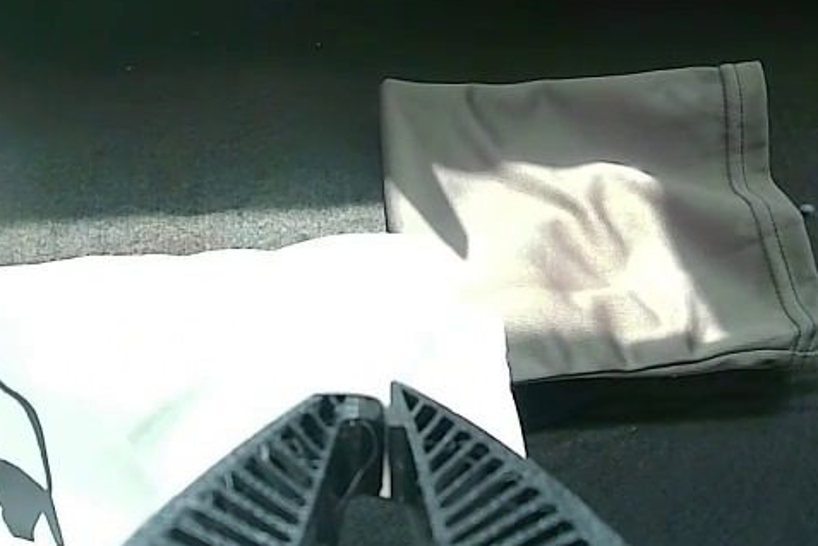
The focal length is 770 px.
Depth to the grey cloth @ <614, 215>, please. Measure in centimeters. Its depth is about 33.7 centimeters.
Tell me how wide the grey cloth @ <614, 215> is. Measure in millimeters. About 158 millimeters across.
